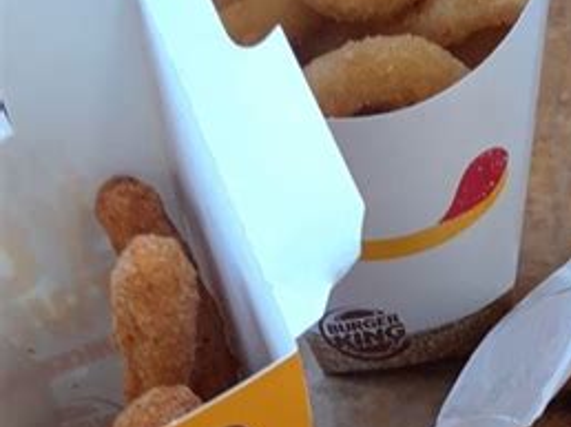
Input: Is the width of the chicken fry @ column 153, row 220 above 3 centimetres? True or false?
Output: False
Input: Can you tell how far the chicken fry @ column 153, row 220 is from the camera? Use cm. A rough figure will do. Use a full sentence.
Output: Along the camera's viewing axis, the chicken fry @ column 153, row 220 is 42 centimetres out.
